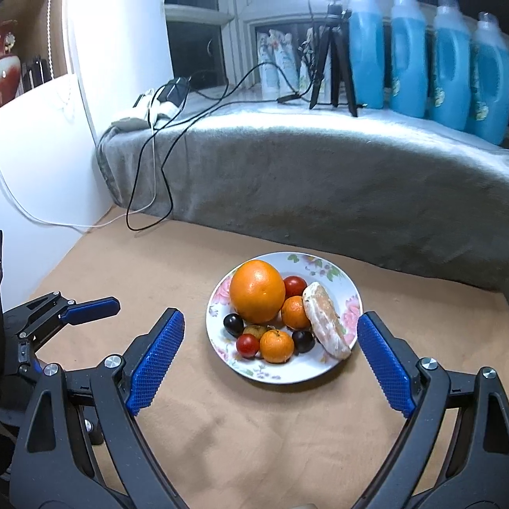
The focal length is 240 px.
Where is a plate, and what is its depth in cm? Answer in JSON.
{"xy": [224, 356], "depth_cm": 22.4}
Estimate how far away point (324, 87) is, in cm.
35.0
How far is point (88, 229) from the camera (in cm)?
47.1
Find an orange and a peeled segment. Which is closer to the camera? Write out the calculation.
Orange: at (257, 291), depth: about 24.9 cm
Peeled segment: at (324, 314), depth: about 21.3 cm
Compare the depths: 21.3 < 24.9
Closer to the camera: peeled segment
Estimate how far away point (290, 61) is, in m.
0.59
